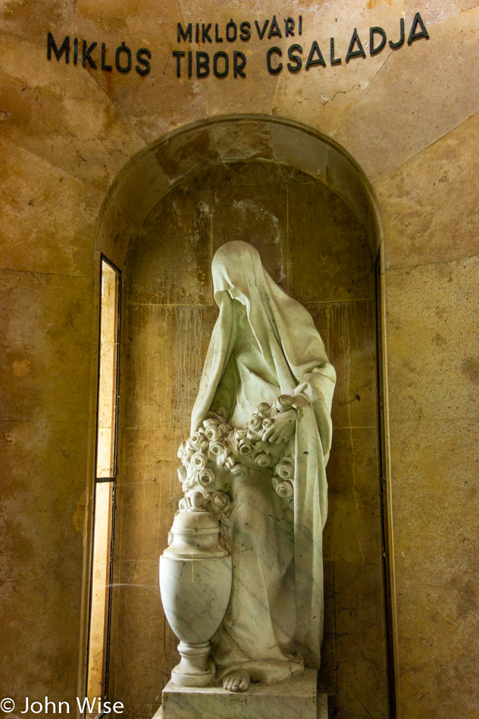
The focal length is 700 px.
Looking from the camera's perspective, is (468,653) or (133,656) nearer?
(468,653)

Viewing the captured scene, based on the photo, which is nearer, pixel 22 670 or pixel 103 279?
pixel 22 670

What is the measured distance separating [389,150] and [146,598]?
10.4 feet

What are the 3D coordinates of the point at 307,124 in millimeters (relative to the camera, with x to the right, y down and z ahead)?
(407, -1407, 4179)

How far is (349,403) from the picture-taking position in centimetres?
459

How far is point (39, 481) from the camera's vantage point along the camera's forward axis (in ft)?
12.8

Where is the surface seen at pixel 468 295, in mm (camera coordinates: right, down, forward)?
(1210, -338, 3677)

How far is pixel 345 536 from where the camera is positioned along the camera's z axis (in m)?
4.46

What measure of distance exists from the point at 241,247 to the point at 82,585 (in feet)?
6.81

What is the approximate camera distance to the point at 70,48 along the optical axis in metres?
4.25

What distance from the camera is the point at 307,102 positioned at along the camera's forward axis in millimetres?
4199

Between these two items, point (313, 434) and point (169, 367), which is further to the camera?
point (169, 367)

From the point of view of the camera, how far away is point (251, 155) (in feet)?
15.9

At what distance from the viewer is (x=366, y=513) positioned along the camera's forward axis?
175 inches

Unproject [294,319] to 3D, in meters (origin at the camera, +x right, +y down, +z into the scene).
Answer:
(0.31, -0.22, 3.91)

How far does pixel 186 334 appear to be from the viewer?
4856 mm

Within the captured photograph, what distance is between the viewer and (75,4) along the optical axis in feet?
14.1

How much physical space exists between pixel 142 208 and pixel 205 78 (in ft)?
3.24

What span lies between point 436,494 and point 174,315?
2203 millimetres

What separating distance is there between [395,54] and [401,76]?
0.14 metres

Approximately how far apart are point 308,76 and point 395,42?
0.53 metres
